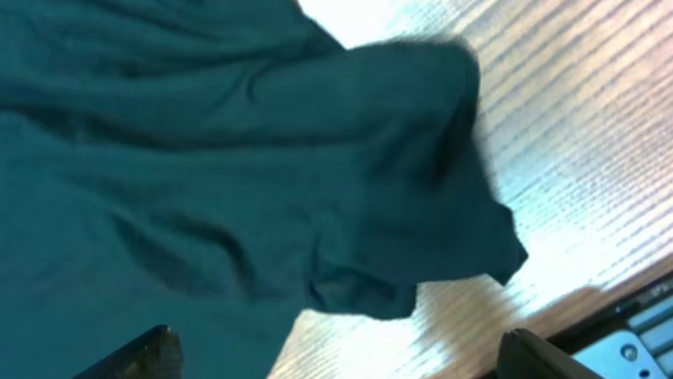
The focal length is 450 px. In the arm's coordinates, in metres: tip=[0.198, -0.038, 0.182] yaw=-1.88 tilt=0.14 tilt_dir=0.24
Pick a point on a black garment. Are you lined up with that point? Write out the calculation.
Black garment: pixel (198, 173)
Where the gripper would land: (364, 148)
Offset right in the image ≈ -0.106 m
Offset up in the image ≈ -0.018 m
Image right, in the arm's axes = (cos(yaw), sin(yaw)) = (cos(-1.88), sin(-1.88)) = (-0.304, -0.953)
Image up, in the arm's axes = (-sin(yaw), cos(yaw)) = (0.953, -0.304)
Move = offset right * image right + offset up * image up = -0.106 * (-0.304, -0.953) + (-0.018) * (0.953, -0.304) = (0.015, 0.106) m
Goal = tip + move = (0.198, -0.038) + (0.015, 0.106) = (0.213, 0.068) m
Length of the move = sqrt(0.015^2 + 0.106^2) = 0.107 m
Lined up (within 0.02 m)? 0.107 >= 0.02, so no
